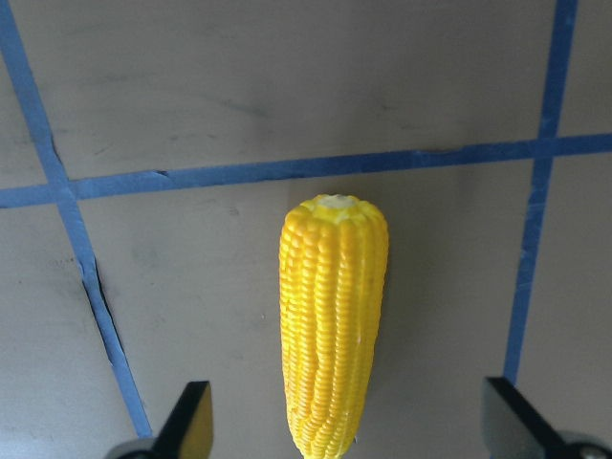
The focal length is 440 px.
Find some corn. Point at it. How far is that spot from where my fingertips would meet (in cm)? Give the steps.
Where the fingertips would meet: at (342, 389), depth ≈ 16.0 cm
Corn: at (335, 238), depth ≈ 19.6 cm
Forward = object depth − fingertip depth = 19.6 − 16.0 = 3.6 cm
Right of the fingertips ≈ -0.1 cm
Down from the fingertips ≈ -5.4 cm
Distance = √(forward² + right² + down²) = √(3.6² + (-0.1)² + (-5.4)²) = 6.5 cm
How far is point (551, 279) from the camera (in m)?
0.26
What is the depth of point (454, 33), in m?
0.20
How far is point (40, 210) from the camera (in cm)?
22.4
